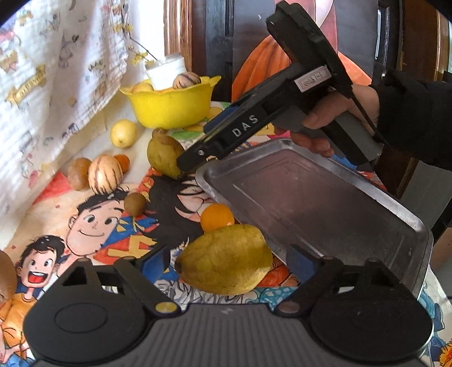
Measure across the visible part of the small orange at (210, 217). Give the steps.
Real size ≈ 3.1 cm
Edge pixels: (200, 221), (230, 211)
Size in pixels = √((230 − 200)² + (221 − 211)²) = 32 px
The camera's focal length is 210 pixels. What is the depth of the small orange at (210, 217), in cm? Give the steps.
Depth = focal length × real size / size in pixels = 210 × 3.1 / 32 = 20.3 cm
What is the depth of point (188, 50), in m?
0.453
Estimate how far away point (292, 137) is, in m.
0.210
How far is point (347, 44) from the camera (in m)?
0.557
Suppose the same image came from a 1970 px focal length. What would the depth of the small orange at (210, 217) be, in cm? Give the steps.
Depth = focal length × real size / size in pixels = 1970 × 3.1 / 32 = 190.8 cm
